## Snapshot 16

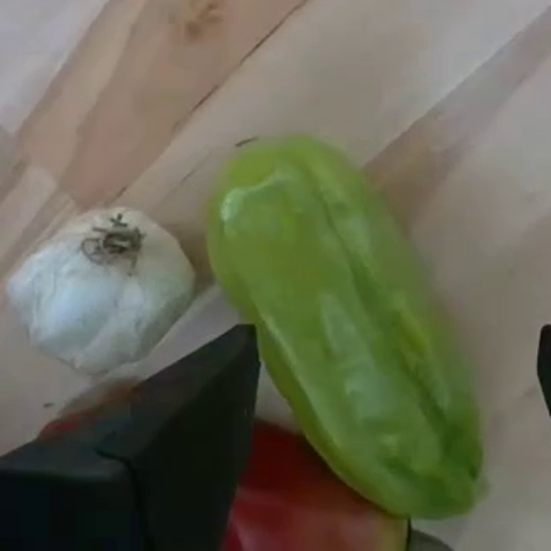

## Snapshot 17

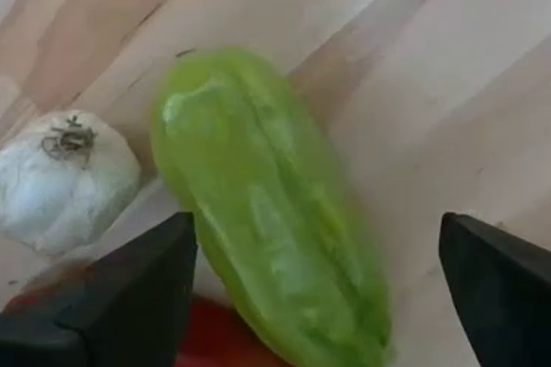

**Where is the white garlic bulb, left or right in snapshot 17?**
Left

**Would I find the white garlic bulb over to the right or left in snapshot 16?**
Left

